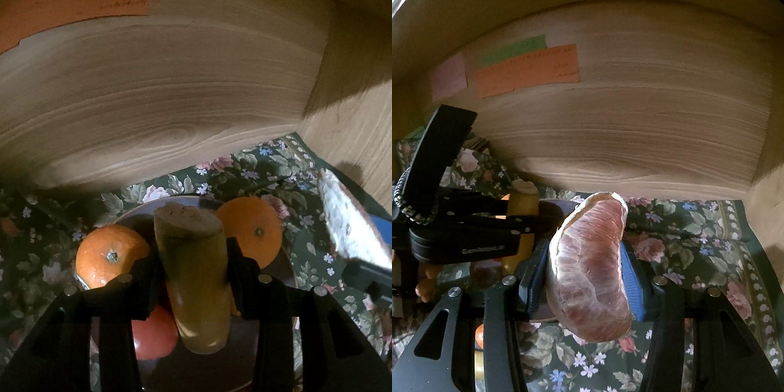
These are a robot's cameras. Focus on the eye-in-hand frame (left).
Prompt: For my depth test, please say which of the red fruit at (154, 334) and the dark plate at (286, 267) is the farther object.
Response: dark plate

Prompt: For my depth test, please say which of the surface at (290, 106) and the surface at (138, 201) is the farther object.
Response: surface at (290, 106)

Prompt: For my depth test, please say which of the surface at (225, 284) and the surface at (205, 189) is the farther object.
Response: surface at (205, 189)

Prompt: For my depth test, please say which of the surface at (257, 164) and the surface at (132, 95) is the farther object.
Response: surface at (257, 164)

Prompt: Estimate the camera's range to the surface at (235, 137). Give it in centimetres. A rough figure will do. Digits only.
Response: 28

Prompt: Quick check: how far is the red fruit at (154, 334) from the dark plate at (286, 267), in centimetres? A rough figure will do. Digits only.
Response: 14

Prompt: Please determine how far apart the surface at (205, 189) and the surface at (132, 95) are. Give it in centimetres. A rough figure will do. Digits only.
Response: 14

